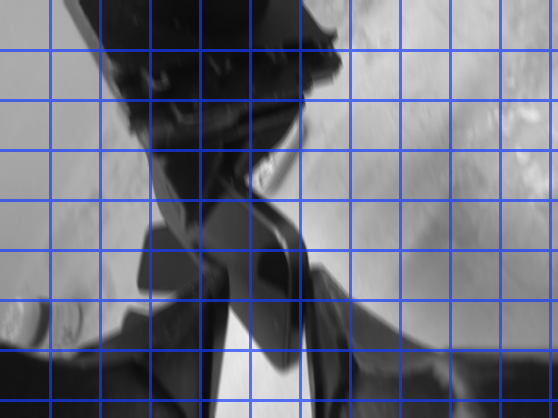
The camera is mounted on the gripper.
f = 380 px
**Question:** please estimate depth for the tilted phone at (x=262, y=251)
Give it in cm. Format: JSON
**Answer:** {"answer_cm": 13.5}

